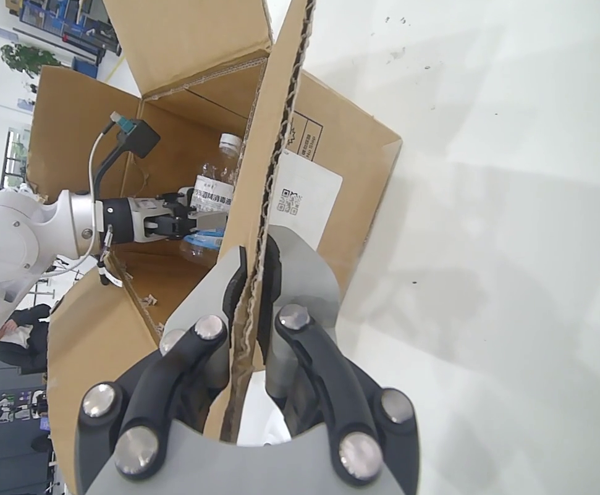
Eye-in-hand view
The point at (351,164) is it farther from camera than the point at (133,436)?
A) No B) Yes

B) Yes

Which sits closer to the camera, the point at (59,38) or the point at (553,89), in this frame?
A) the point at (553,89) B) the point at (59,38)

A) the point at (553,89)

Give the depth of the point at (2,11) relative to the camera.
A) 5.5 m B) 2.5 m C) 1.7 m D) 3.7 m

D) 3.7 m

